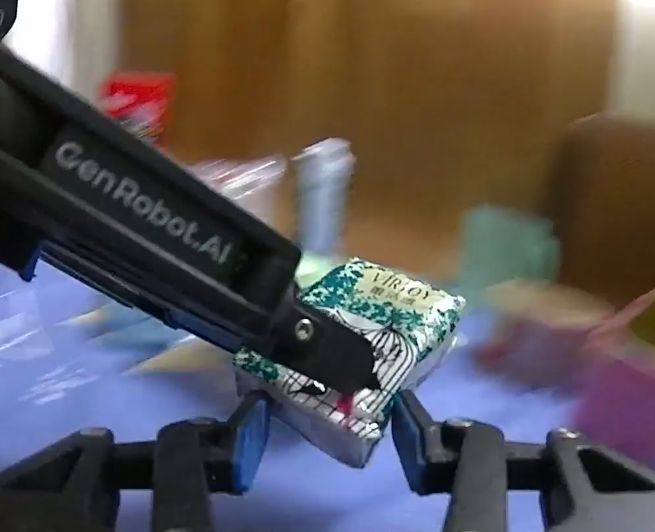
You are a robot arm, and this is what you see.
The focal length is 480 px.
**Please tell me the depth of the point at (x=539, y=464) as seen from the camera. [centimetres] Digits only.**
8

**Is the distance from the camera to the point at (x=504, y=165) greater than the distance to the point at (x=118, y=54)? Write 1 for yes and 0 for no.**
0

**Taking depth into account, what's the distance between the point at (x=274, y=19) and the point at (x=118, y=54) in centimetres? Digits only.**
37

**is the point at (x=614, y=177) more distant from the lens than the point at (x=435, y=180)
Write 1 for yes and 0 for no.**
0

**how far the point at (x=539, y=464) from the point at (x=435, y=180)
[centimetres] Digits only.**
53

